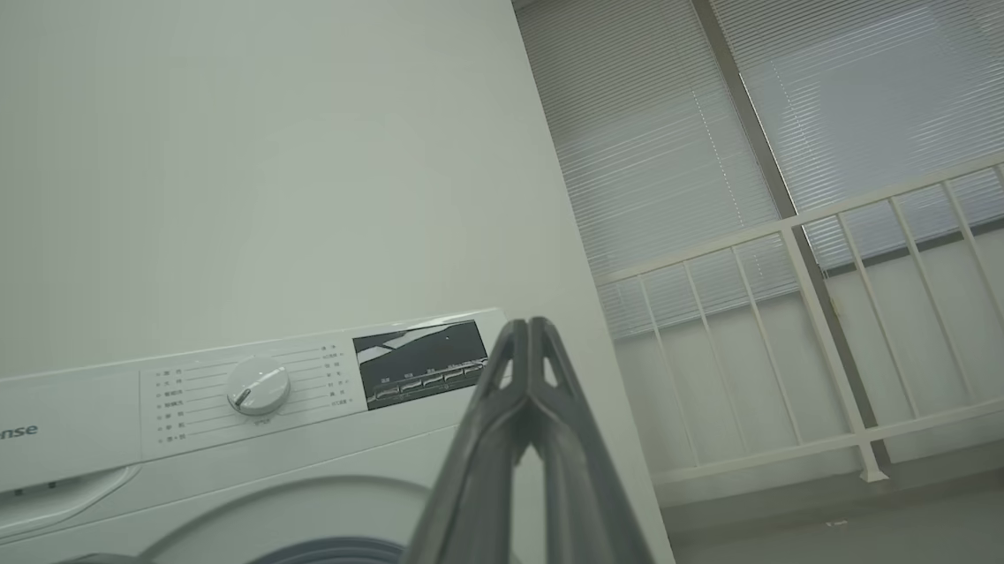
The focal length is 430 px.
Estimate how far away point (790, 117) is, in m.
1.489
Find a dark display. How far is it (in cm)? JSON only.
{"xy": [420, 360], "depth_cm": 50.9}
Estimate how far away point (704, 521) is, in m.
1.636
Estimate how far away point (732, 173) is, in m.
1.559
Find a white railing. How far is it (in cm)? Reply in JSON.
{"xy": [855, 264], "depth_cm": 146.6}
